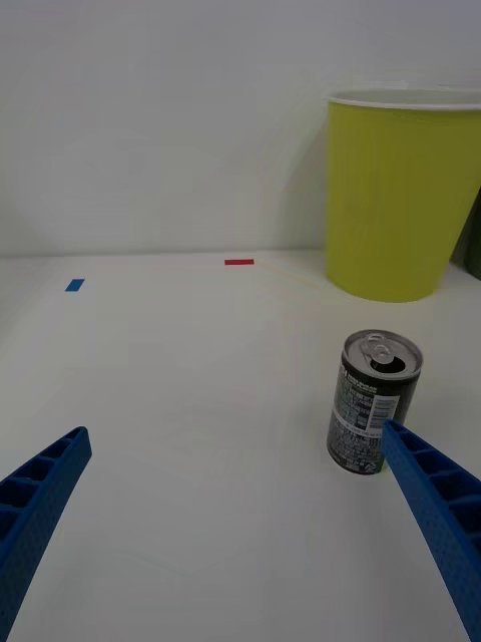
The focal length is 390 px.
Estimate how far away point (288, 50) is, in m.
0.495
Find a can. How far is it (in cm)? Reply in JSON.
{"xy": [375, 377], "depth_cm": 24.8}
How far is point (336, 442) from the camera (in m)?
0.301
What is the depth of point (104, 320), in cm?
48.9
